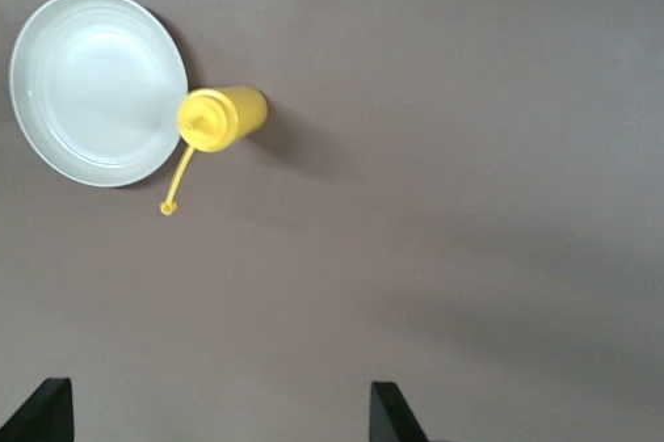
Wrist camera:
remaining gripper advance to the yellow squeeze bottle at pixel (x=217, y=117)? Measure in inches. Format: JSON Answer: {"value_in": 8.6}
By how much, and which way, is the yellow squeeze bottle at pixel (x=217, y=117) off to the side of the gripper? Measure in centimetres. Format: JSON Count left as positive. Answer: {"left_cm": 1.8}
